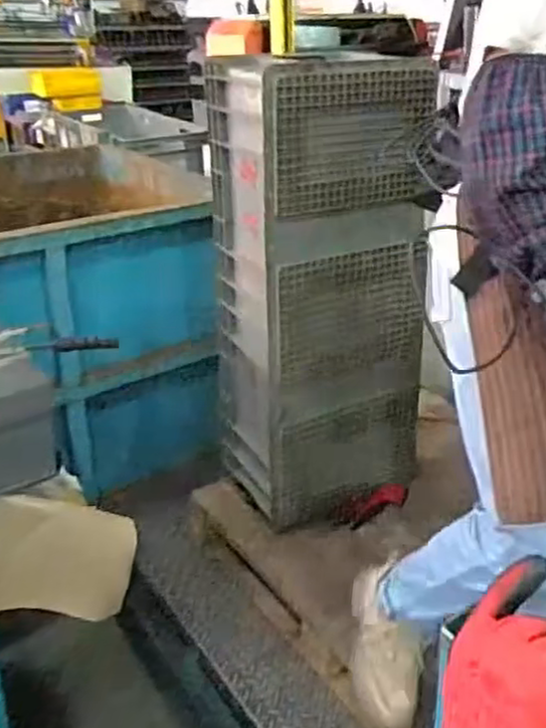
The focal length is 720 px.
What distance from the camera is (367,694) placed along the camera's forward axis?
117.4 cm

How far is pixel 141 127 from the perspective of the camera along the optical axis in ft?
8.746

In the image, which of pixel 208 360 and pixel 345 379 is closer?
pixel 345 379

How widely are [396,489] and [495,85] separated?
42.10 inches

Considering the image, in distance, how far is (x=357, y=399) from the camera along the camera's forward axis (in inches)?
59.91

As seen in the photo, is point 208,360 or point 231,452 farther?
point 208,360

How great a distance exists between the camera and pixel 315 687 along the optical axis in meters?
1.336

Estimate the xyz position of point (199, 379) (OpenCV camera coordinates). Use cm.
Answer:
(-20.1, 3.2, 205.9)

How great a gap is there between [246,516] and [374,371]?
1.370ft

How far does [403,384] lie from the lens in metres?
1.580

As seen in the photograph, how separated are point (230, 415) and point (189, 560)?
325mm

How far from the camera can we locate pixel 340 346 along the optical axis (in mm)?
1455

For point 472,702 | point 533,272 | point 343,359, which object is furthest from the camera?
point 343,359

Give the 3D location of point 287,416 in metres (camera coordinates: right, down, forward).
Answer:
(0.034, 0.094, 1.429)

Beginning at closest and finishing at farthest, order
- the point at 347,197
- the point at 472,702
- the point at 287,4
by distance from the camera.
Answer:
1. the point at 472,702
2. the point at 347,197
3. the point at 287,4

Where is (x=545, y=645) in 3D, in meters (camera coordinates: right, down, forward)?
(0.153, 0.154, 0.413)

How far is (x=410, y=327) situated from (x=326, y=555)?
19.72 inches

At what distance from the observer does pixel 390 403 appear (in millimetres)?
1572

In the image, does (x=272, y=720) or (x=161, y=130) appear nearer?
(x=272, y=720)

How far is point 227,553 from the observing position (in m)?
1.511

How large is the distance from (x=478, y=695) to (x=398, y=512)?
3.927ft

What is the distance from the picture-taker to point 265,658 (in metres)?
1.351

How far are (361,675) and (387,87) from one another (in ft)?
3.215
